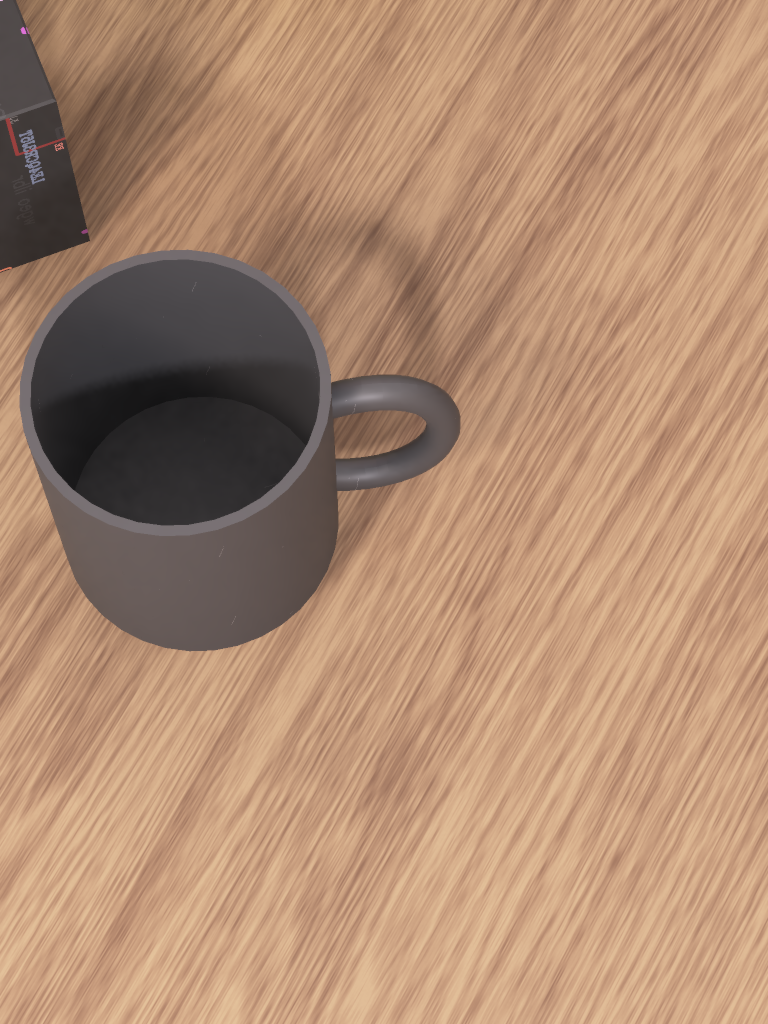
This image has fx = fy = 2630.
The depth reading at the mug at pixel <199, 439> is 81 centimeters.
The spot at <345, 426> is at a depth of 82 centimeters.
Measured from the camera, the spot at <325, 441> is 72 centimeters away.
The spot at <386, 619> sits 79 centimeters from the camera.
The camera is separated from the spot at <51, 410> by 75 centimeters.
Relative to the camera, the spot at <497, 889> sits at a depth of 76 centimeters.
